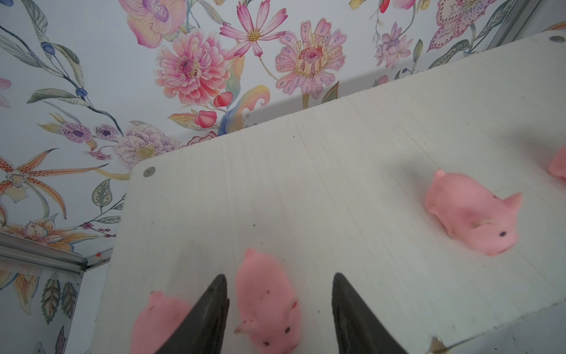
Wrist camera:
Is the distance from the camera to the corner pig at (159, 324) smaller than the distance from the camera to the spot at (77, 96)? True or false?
true
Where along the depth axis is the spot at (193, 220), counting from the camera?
6.4 inches
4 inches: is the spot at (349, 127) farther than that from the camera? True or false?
true
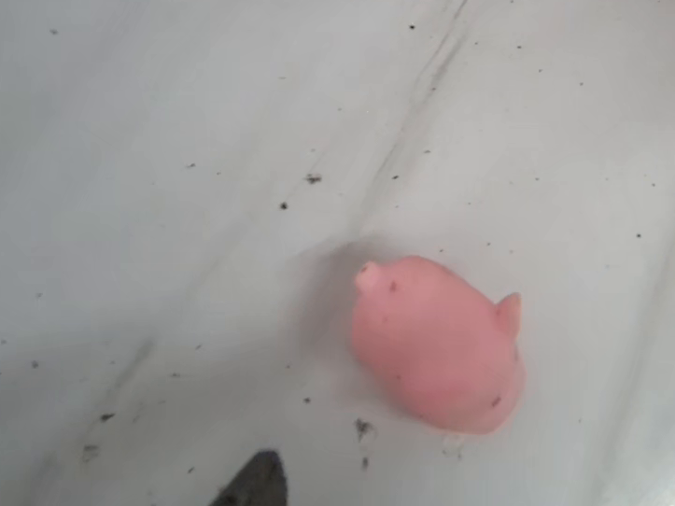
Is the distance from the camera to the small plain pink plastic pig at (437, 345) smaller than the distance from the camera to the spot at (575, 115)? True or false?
true
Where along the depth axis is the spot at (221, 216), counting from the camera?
6.9 inches
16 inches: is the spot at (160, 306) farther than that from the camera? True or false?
false
